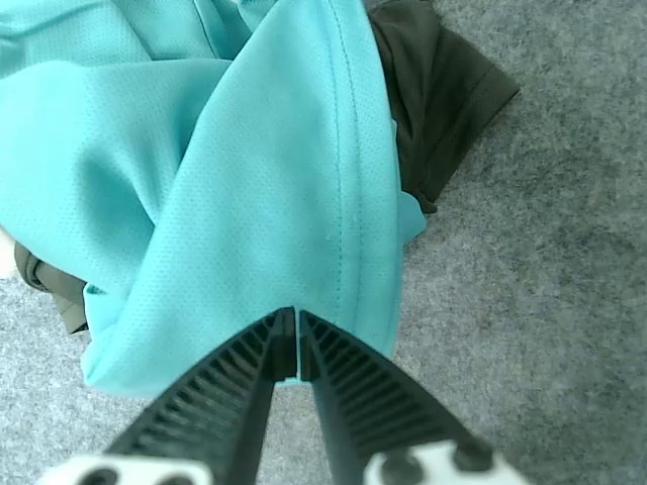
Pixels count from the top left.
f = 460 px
**Question:** depth of the surface at x=208, y=244
In centimeters, please. A rough figure will do. Tell me briefly.
**Answer:** I'd estimate 13cm.

**Question:** For my depth test, please say which of the surface at x=201, y=157 and the surface at x=568, y=174 is the farther object. Tell me briefly.
**Answer:** I'd go with the surface at x=568, y=174.

**Question:** Which sits closer to the camera, the surface at x=216, y=195 or the surface at x=468, y=196, in this frame? Tell me briefly.
**Answer:** The surface at x=216, y=195 is closest.

**Question:** Distance of the surface at x=511, y=154 from the lens? In centimeters, please. A rough figure will do. Tell me briefly.
**Answer:** 25cm.

**Question:** Can you tell how far the surface at x=611, y=144 is from the camera? In centimeters, please. A rough figure will do. Tell me briefly.
**Answer:** Close to 24cm.

**Question:** How far does the surface at x=201, y=157 sit from the surface at x=511, y=154? In centimeters, please. A rough figure will do. Tell me briefly.
**Answer:** Around 18cm.

